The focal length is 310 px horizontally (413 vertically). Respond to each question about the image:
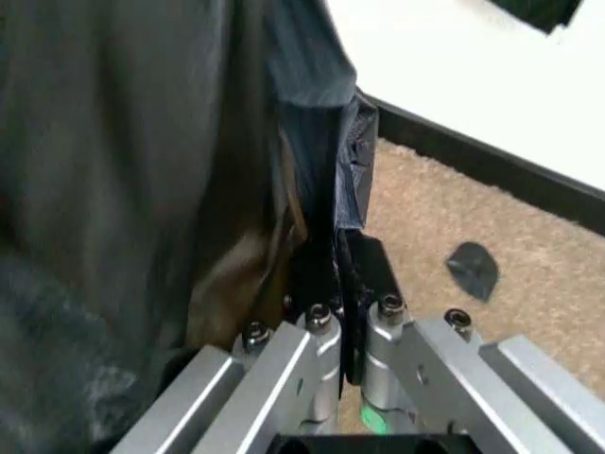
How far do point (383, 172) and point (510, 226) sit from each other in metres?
0.186

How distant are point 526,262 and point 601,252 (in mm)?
98

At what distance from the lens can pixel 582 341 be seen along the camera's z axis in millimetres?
361

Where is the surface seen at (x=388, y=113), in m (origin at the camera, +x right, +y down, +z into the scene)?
(0.142, -0.137, 0.483)

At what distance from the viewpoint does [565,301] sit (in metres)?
0.380

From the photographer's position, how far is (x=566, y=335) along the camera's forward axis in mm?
365

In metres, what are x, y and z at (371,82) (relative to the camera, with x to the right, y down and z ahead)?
(0.113, -0.170, 0.472)

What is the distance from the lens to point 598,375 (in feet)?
1.133

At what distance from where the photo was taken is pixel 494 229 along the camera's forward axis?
1.400 feet

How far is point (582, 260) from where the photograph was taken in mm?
398

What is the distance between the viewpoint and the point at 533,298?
0.385 m

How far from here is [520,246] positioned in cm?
41.4

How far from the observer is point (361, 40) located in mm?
439

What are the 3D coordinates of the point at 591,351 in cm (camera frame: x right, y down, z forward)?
(34.3, 10.7, 35.6)
